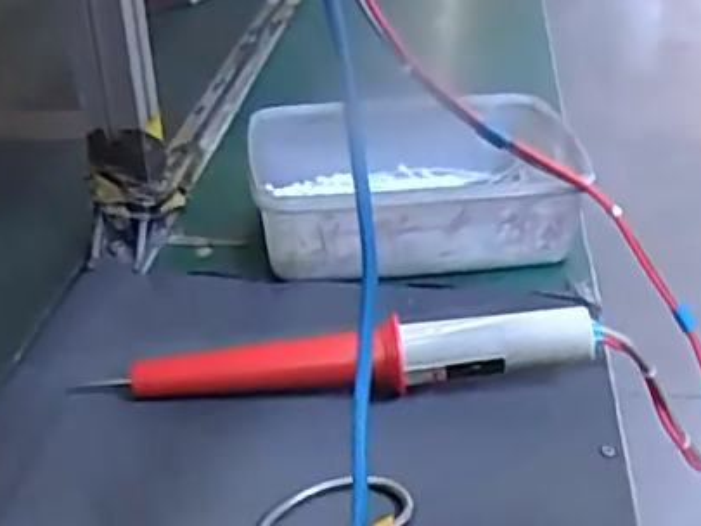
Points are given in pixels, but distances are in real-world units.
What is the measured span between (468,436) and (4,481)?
9.35 inches

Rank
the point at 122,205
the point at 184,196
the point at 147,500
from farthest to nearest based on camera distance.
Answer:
the point at 184,196 > the point at 122,205 > the point at 147,500

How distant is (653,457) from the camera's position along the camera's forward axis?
1.411 meters

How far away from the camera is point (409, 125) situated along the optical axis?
0.751m

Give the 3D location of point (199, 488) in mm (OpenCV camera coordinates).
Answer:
(-74, 111, 478)

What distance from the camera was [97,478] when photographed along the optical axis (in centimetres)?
48.4

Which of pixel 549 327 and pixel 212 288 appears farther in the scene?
pixel 212 288

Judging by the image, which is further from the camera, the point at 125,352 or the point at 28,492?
the point at 125,352

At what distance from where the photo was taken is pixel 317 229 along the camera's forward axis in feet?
2.024

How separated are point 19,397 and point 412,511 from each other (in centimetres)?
23.1

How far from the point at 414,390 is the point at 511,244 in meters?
0.153

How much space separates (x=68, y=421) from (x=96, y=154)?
8.60 inches

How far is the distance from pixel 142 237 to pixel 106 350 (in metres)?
0.117

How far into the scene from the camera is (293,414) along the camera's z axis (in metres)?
0.534

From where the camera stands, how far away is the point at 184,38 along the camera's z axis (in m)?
1.237

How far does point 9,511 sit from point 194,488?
0.088 m

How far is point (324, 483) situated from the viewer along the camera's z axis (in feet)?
1.565

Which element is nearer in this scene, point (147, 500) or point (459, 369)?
point (147, 500)

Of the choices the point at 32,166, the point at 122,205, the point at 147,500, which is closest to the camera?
the point at 147,500

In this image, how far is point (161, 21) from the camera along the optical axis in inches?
48.64

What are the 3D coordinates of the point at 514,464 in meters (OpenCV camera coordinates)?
(0.085, 0.104, 0.499)

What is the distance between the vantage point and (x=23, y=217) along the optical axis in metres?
0.767

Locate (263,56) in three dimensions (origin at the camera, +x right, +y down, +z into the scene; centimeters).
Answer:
(-9.7, -23.1, 108.6)
